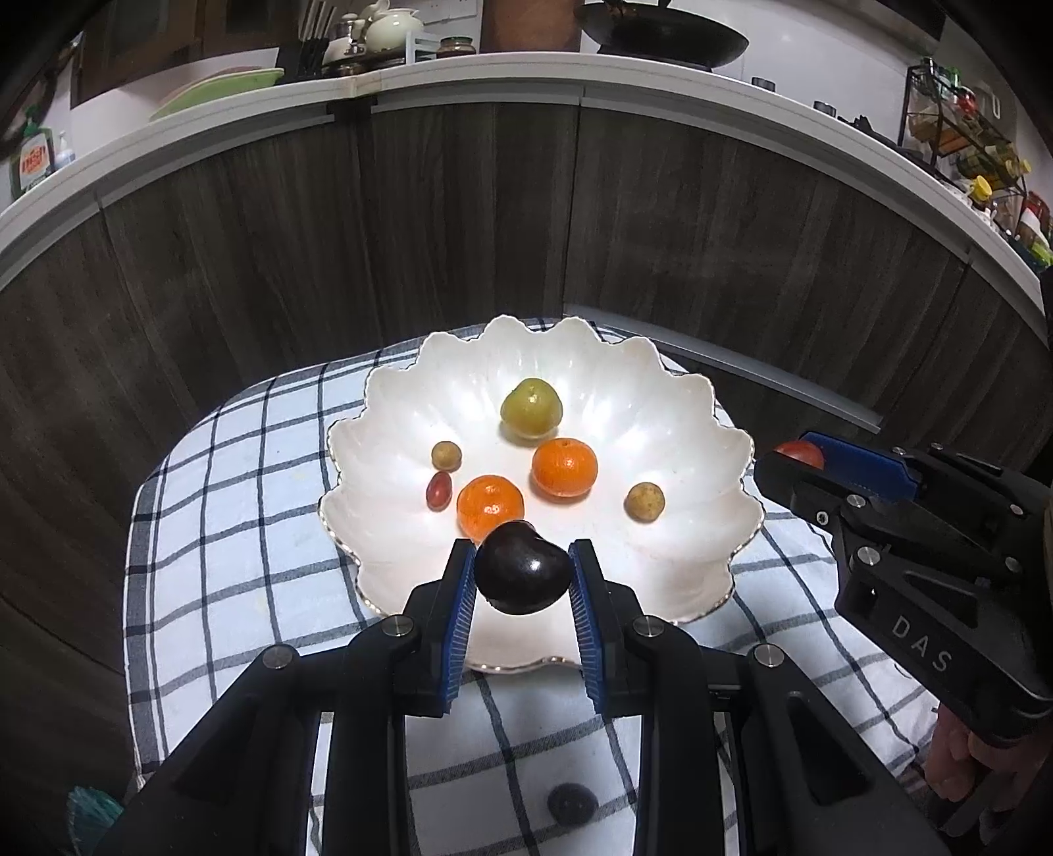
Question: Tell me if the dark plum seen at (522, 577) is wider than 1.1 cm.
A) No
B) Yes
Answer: B

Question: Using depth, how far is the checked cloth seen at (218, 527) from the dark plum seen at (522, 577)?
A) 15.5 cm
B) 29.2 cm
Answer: B

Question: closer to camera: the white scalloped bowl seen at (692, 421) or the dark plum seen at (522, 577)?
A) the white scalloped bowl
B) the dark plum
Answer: B

